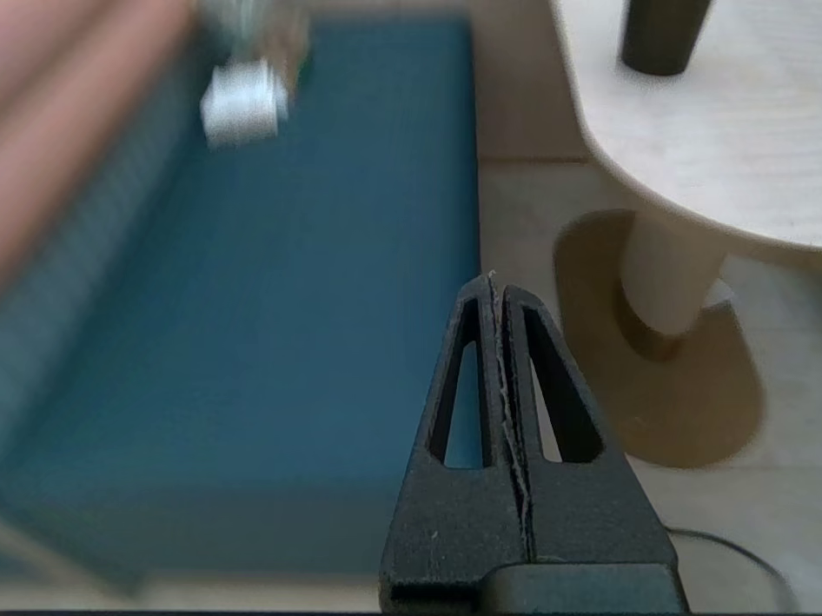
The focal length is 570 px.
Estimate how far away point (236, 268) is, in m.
0.792
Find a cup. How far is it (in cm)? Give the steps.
Pixel: (660, 36)
Endpoints: (624, 29), (696, 40)
Size in the image = sqrt((696 - 624)^2 + (40 - 29)^2) = 73 px
Actual size ≈ 6.1 cm
Distance from the camera = focal length * actual size / size in the image = 570 * 6.1 / 73 = 47.6 cm
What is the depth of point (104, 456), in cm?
62.3
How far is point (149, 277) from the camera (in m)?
0.790
